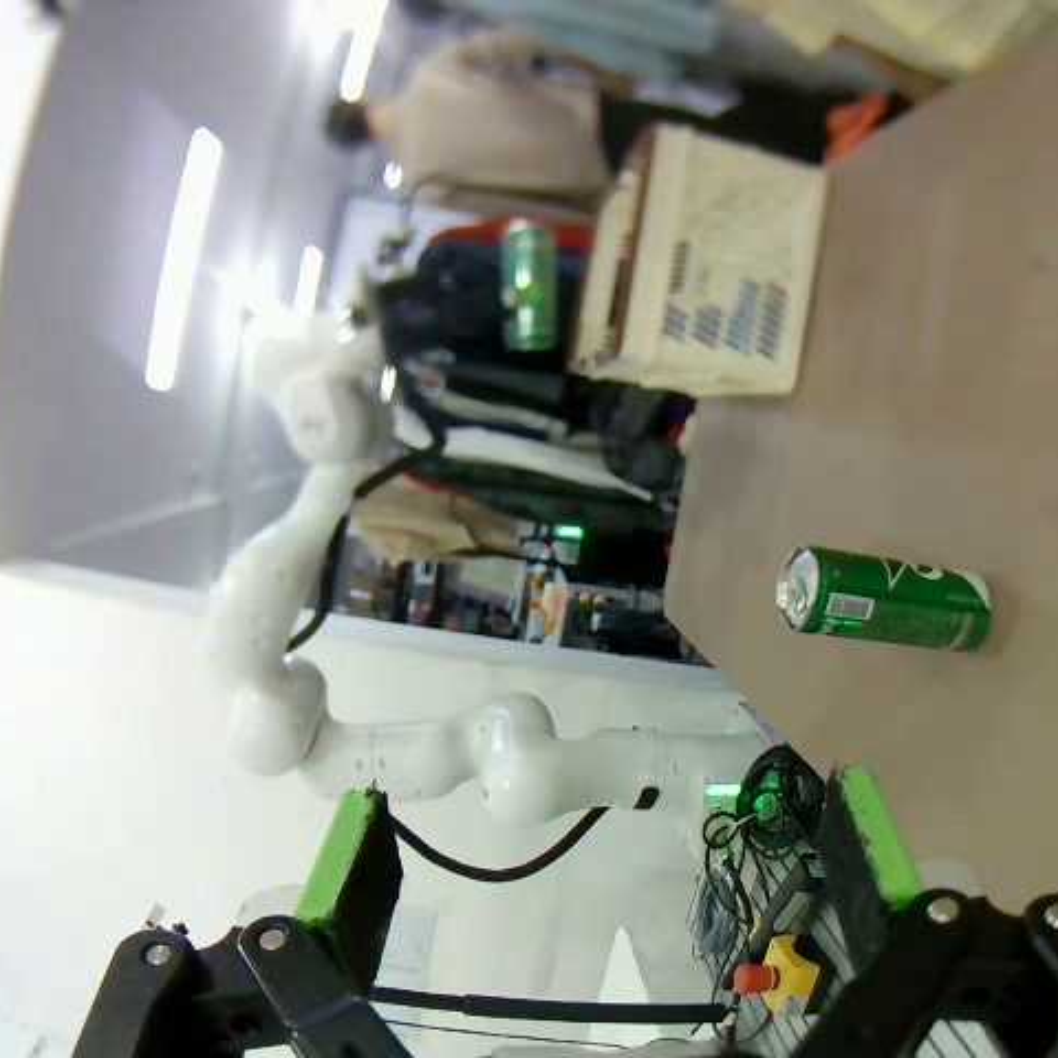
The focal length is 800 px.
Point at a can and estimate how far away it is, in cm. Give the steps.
Location: (832, 594)
Endpoints: (879, 639), (888, 558)
Size in the image = √((888 − 879)² + (639 − 558)²) = 81 px
Physical size ≈ 4.7 cm
Depth = focal length × physical size ÷ size in the image = 800 × 4.7 ÷ 81 = 46.4 cm
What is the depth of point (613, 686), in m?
1.90
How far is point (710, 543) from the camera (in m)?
1.04
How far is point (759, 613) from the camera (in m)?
0.83
